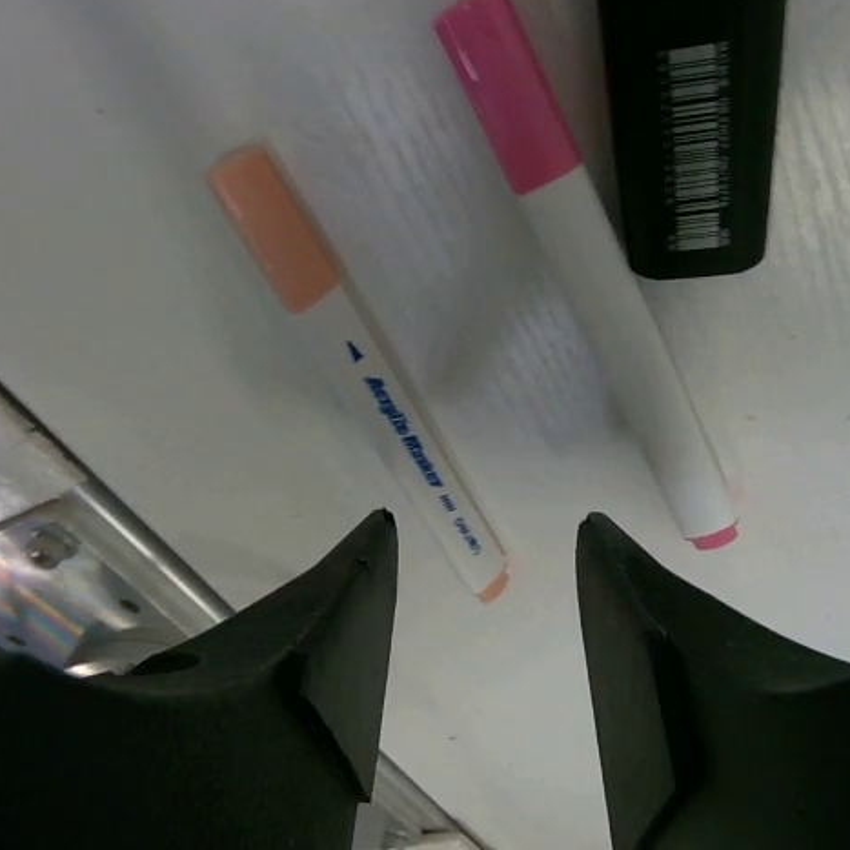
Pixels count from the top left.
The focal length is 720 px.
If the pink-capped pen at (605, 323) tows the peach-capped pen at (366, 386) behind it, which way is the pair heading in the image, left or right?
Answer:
right
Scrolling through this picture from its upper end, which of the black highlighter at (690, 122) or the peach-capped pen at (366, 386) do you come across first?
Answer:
the black highlighter
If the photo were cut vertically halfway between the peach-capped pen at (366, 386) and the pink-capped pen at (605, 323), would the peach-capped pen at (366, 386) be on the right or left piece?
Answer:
left
